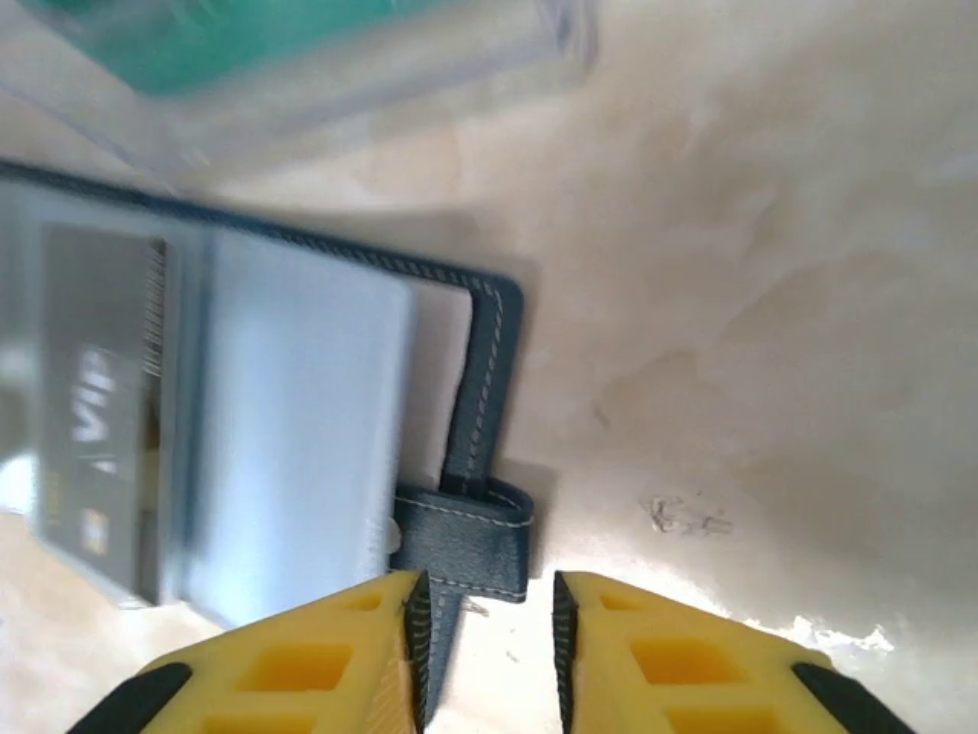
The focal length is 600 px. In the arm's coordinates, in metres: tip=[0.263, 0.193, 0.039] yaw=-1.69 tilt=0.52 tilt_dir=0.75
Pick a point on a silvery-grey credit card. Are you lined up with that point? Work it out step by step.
Silvery-grey credit card: pixel (103, 294)
Where the gripper would land: (553, 530)
Gap right in the picture: about -0.104 m
Gap up in the picture: about 0.048 m
Picture right, in the arm's axes = (cos(yaw), sin(yaw)) = (cos(-1.69), sin(-1.69)) = (-0.119, -0.993)
Picture up, in the arm's axes = (-sin(yaw), cos(yaw)) = (0.993, -0.119)
Move = gap right * picture right + gap up * picture up = -0.104 * (-0.119, -0.993) + 0.048 * (0.993, -0.119) = (0.060, 0.098) m
Goal = tip + move = (0.263, 0.193) + (0.060, 0.098) = (0.323, 0.291) m
Length of the move = sqrt(0.060^2 + 0.098^2) = 0.115 m
Lined up (within 0.02 m)? 0.115 >= 0.02, so no
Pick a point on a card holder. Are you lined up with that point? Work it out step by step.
Card holder: pixel (463, 526)
Where the gripper would land: (553, 530)
Gap right in the picture: about -0.016 m
Gap up in the picture: about 0.000 m
Picture right, in the arm's axes = (cos(yaw), sin(yaw)) = (cos(-1.69), sin(-1.69)) = (-0.119, -0.993)
Picture up, in the arm's axes = (-sin(yaw), cos(yaw)) = (0.993, -0.119)
Move = gap right * picture right + gap up * picture up = -0.016 * (-0.119, -0.993) + 0.000 * (0.993, -0.119) = (0.002, 0.016) m
Goal = tip + move = (0.263, 0.193) + (0.002, 0.016) = (0.265, 0.209) m
Length of the move = sqrt(0.002^2 + 0.016^2) = 0.016 m
Lined up (within 0.02 m)? 0.016 < 0.02, so yes
